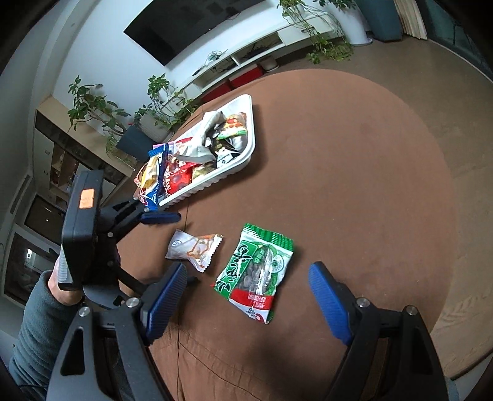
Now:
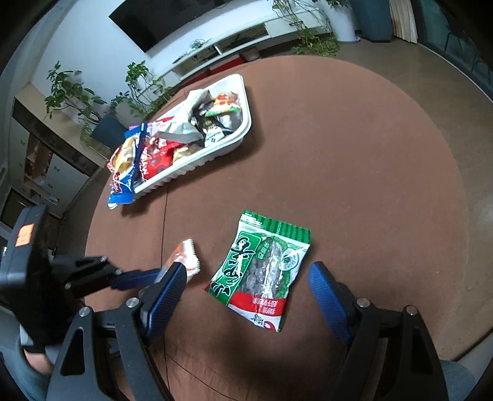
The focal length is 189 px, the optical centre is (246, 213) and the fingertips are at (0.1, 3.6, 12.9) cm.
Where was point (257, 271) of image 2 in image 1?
[253, 272]
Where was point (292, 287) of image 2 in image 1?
[280, 286]
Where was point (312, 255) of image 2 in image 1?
[299, 260]
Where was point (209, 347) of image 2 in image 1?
[214, 335]
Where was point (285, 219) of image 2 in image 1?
[278, 230]
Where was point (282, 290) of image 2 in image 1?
[270, 289]
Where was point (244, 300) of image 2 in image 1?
[241, 296]
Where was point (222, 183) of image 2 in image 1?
[232, 198]
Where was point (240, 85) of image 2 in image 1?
[249, 106]
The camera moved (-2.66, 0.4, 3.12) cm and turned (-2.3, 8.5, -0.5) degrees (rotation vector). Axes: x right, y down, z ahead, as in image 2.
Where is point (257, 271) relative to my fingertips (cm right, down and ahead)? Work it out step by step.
Match in image 1: (253, 272)
Lens distortion: small
Corrected for the turn = (253, 272) rotated by (2.3, -8.5, 0.5) degrees = (224, 264)
Shift in x = 224 - 257 = -33 px
Pixels from centre = 224 - 246 = -22 px
Depth = (focal length · move right - pixels from centre · move ahead) / shift = (189 · (-2.66) - (-22) · 3.12) / (-33) = (-502.74 - (-68.64)) / (-33) = -434.1 / (-33) = 13.2 cm
Right of the camera ≈ 0.8 cm
Down from the camera ≈ 4.2 cm
From the fingertips = (right, down, depth) - fingertips = (0.8, 4.2, 13.2) - (0.1, 3.6, 12.9) = (0.7, 0.6, 0.3) cm
Would closing now pinch that exact spot? yes
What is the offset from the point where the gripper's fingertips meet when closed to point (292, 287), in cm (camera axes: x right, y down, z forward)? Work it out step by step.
Match in image 1: (280, 286)
Lens distortion: small
Corrected for the turn = (280, 286) rotated by (2.3, -8.5, 0.5) degrees = (251, 277)
Shift in x = 251 - 292 = -41 px
Pixels from centre = 251 - 246 = 5 px
Depth = (focal length · move right - pixels from centre · move ahead) / shift = (189 · (-2.66) - 5 · 3.12) / (-41) = (-502.74 - 15.6) / (-41) = -518.34 / (-41) = 12.6 cm
Right of the camera ≈ 3.4 cm
Down from the camera ≈ 5.3 cm
From the fingertips = (right, down, depth) - fingertips = (3.4, 5.3, 12.6) - (0.1, 3.6, 12.9) = (3.3, 1.7, -0.3) cm
Would closing now pinch that exact spot? maybe
